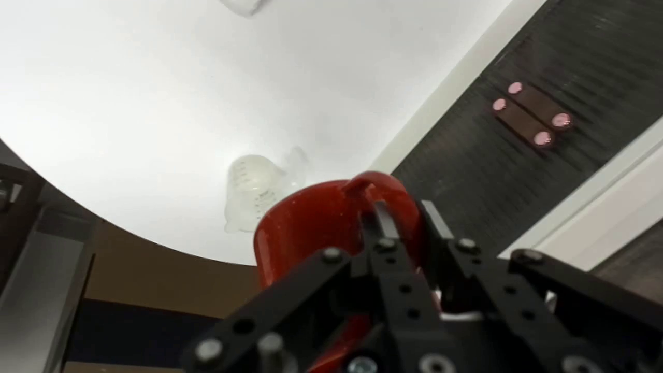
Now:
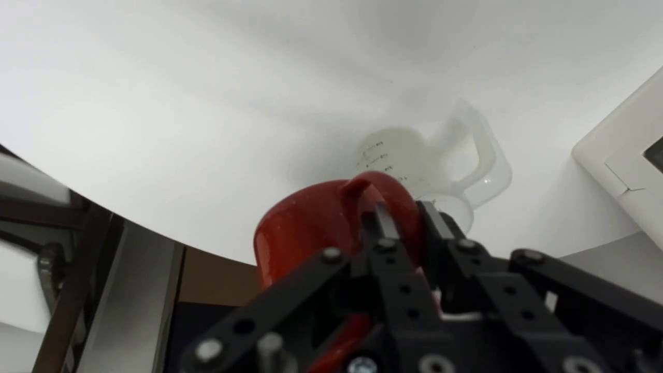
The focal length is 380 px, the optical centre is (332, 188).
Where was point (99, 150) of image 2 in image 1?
[66, 151]
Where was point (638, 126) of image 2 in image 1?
[383, 167]
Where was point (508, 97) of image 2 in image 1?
[316, 145]
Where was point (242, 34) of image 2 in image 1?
[166, 97]
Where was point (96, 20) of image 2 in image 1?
[85, 82]
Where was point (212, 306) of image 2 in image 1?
[113, 305]
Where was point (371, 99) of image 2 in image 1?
[238, 139]
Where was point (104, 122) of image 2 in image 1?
[75, 135]
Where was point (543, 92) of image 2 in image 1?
[335, 145]
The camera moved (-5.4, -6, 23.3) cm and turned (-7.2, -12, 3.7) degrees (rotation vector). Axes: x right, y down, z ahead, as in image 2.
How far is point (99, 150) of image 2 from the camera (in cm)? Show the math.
Same point in image 1: (66, 151)
Lens distortion: small
Corrected for the turn = (66, 151) rotated by (7.2, 12, -3.7) degrees = (165, 122)
Parallax in x = 165 - 99 = 66 px
Pixels from centre = 165 - 332 = -167 px
Depth = (focal length · move right - pixels from centre · move ahead) / parallax = (380 · (-5.4) - (-167) · 23.3) / 66 = (-2052 - (-3891.1)) / 66 = 1839.1 / 66 = 27.9 cm
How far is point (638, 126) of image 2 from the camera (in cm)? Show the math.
Same point in image 1: (383, 167)
Lens distortion: small
Corrected for the turn = (383, 167) rotated by (7.2, 12, -3.7) degrees = (466, 110)
Parallax in x = 466 - 638 = -172 px
Pixels from centre = 466 - 332 = 134 px
Depth = (focal length · move right - pixels from centre · move ahead) / parallax = (380 · (-5.4) - 134 · 23.3) / (-172) = (-2052 - 3122.2) / (-172) = -5174.2 / (-172) = 30.1 cm
